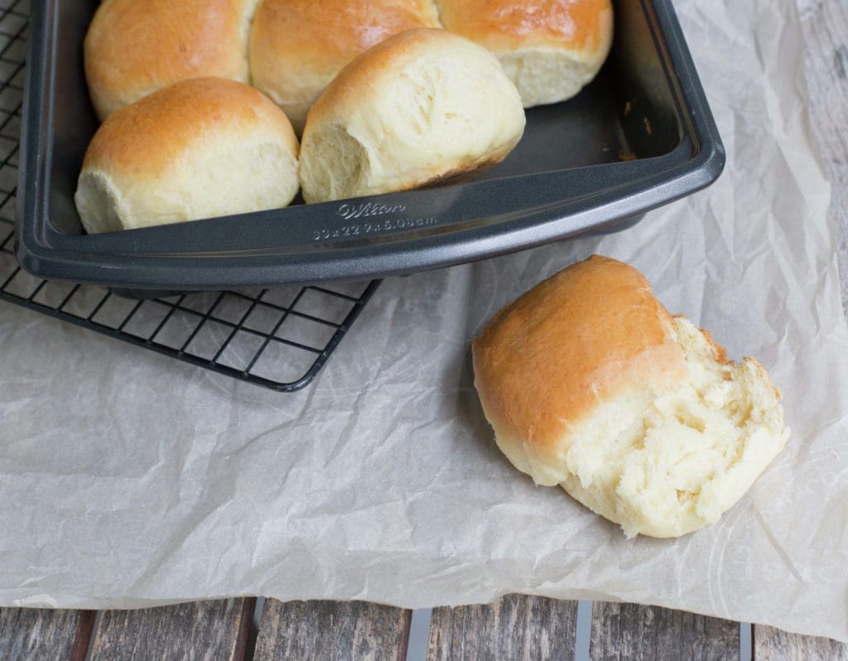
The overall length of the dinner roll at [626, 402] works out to 10.5 cm.
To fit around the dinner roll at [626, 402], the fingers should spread 7.1 cm.
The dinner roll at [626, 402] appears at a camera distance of 45.4 cm.
